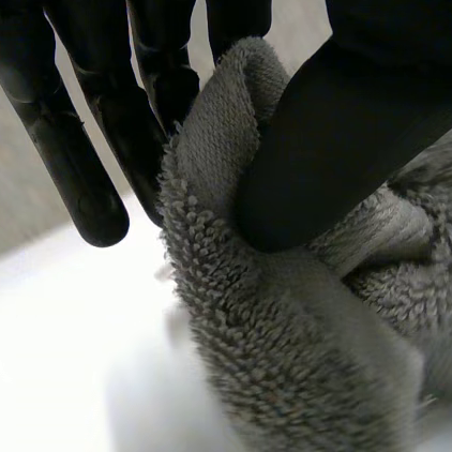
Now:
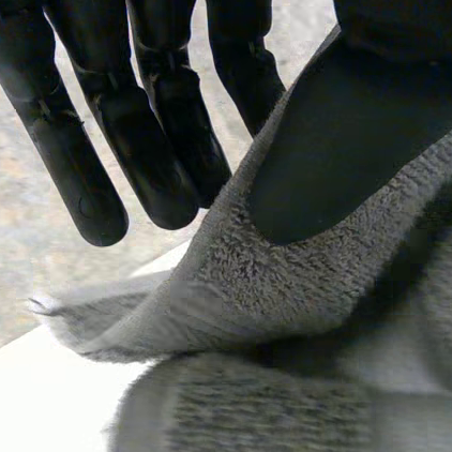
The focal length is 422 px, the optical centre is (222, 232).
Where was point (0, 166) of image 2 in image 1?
out of view
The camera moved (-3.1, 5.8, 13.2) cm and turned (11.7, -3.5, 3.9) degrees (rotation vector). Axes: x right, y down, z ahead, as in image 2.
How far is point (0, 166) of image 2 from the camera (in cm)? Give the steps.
Same point in image 1: out of view, so can't triangulate
Depth by eye ≈ 51.7 cm
